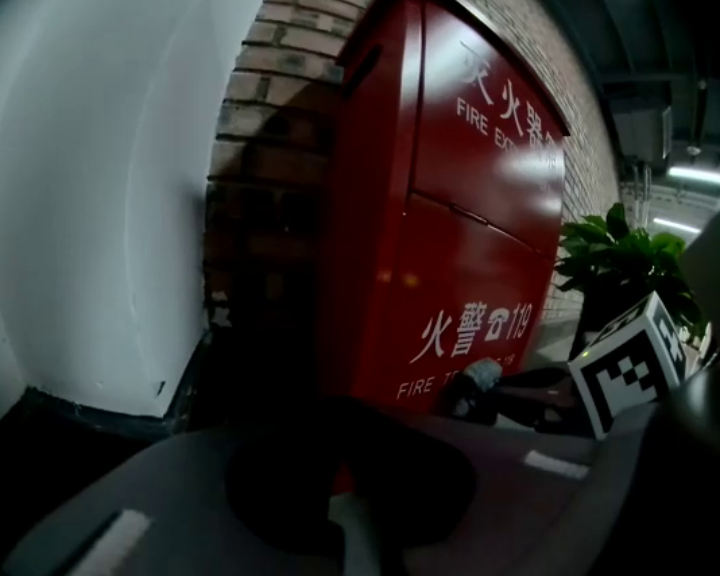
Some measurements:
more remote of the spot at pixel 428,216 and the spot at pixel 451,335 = The spot at pixel 451,335
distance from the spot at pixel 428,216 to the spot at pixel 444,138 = 6cm
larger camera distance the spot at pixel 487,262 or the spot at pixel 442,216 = The spot at pixel 487,262
